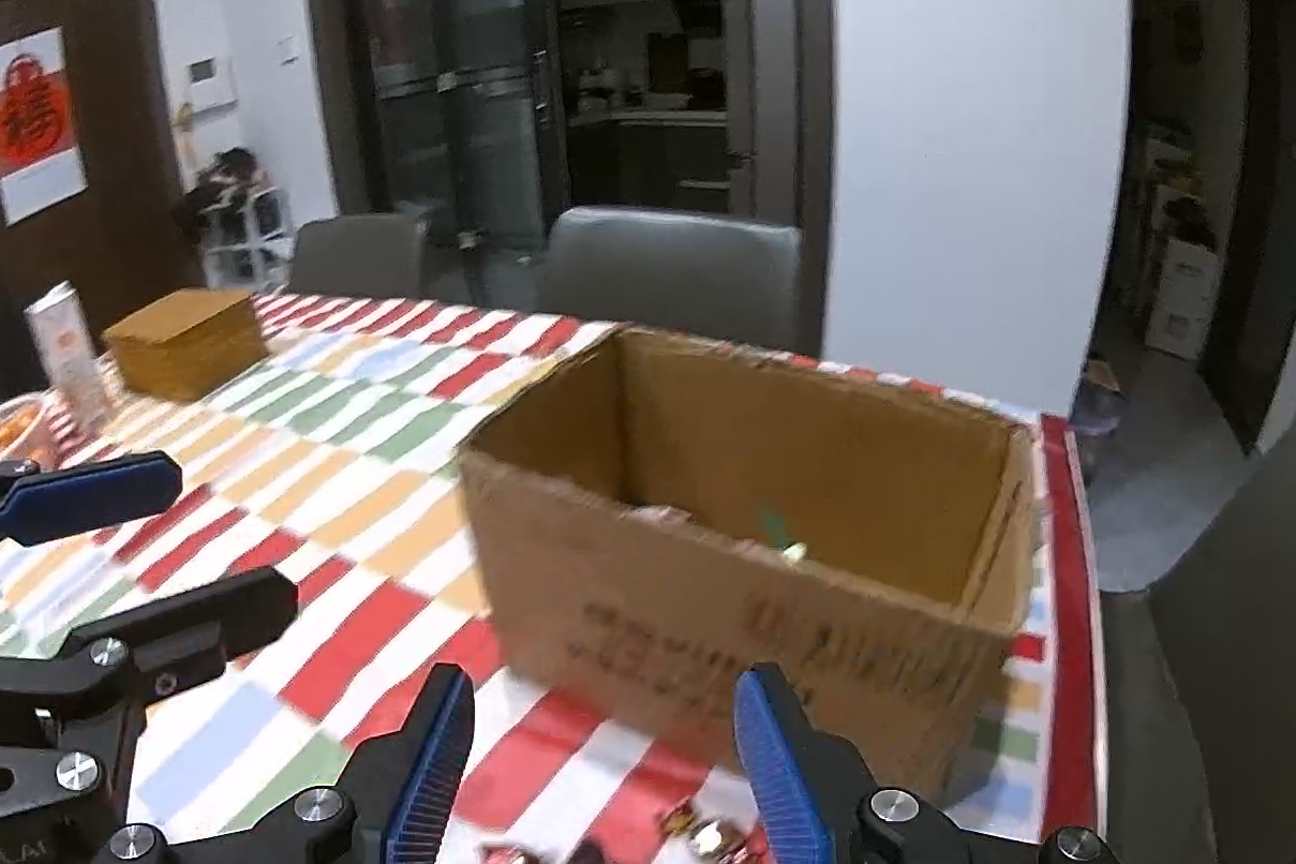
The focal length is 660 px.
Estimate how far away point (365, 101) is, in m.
1.748
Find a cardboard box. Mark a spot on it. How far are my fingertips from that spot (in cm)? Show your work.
Where the fingertips would meet: at (610, 682), depth ≈ 12.9 cm
Cardboard box: at (907, 494), depth ≈ 32.2 cm
Forward = object depth − fingertip depth = 32.2 − 12.9 = 19.3 cm
Right of the fingertips ≈ 15.7 cm
Down from the fingertips ≈ -3.9 cm
Straight-line distance = √(forward² + right² + down²) = √(19.3² + 15.7² + (-3.9)²) = 25.2 cm
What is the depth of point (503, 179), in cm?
173.0
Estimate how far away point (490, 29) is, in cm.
144.2
